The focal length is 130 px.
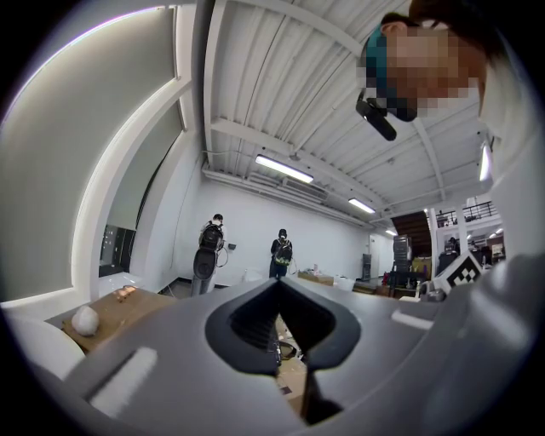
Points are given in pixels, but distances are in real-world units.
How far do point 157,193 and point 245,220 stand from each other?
1.926 m

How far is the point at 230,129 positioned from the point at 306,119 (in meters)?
1.110

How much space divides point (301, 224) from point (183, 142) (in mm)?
3091

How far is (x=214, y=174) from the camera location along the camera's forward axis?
2491 millimetres

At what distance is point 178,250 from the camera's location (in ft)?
6.761

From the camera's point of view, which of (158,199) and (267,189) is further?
(267,189)

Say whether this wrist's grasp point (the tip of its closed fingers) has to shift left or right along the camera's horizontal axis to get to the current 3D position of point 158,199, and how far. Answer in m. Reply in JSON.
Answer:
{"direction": "left", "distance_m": 1.376}

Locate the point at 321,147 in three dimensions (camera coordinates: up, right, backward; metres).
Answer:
(1.145, 0.781, -1.907)

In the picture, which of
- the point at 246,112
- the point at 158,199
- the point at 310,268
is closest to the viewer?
the point at 158,199

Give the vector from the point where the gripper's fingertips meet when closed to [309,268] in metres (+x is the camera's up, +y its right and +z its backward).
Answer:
(-1.317, 0.919, -3.065)

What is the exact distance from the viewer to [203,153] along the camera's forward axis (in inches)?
85.49

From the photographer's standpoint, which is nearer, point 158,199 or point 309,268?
point 158,199

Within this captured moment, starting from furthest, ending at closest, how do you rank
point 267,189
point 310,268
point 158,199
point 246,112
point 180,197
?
point 310,268 → point 267,189 → point 180,197 → point 246,112 → point 158,199

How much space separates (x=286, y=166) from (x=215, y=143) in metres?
1.390

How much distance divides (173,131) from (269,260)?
298.7 centimetres

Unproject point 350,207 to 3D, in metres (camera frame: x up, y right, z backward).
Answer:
(0.291, 2.365, -3.644)

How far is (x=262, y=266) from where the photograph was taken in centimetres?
285.8

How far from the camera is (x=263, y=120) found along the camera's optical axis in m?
1.582

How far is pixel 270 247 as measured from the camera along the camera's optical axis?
3017 mm

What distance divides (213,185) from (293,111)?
2318mm

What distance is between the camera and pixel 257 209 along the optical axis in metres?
3.108

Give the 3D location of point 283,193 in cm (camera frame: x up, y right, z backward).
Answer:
(54.0, 20.8, -297.3)

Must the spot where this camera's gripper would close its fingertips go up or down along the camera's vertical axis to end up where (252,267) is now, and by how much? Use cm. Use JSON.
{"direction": "down", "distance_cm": 111.3}

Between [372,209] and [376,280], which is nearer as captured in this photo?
[372,209]

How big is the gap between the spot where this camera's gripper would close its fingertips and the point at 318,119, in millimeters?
2016

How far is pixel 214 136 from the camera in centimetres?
188.2
